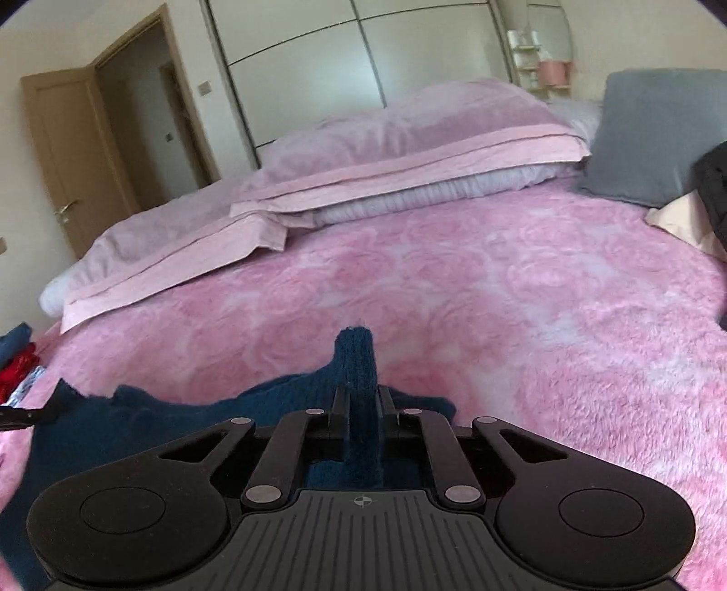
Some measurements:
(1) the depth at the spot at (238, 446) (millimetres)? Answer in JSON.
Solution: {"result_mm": 75}
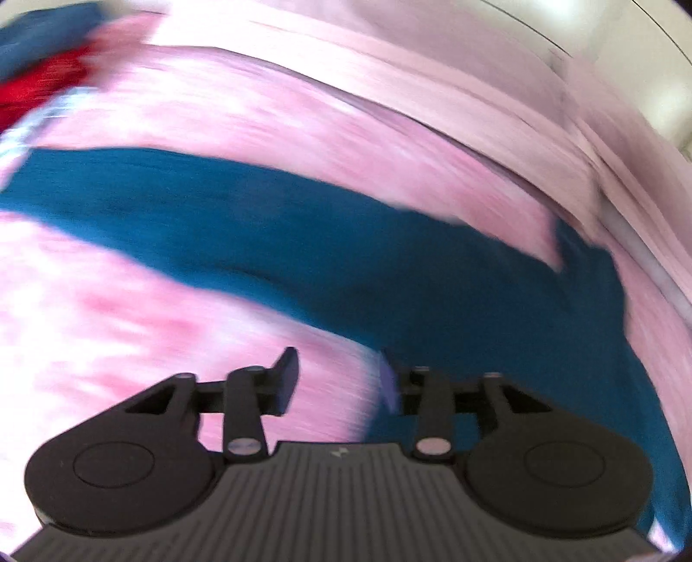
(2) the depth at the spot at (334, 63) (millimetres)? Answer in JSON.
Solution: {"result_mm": 362}
